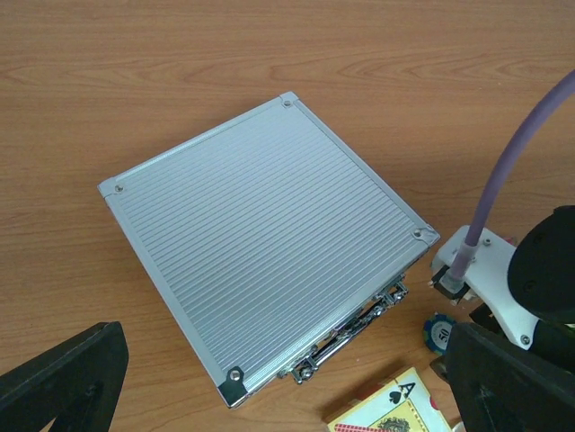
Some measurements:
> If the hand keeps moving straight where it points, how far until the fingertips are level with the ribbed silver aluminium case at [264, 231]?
About 0.174 m
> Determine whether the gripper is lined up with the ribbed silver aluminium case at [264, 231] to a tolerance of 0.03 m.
No
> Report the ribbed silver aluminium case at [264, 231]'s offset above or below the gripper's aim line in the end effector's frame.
0.054 m down
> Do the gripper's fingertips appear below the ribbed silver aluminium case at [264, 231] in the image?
Yes
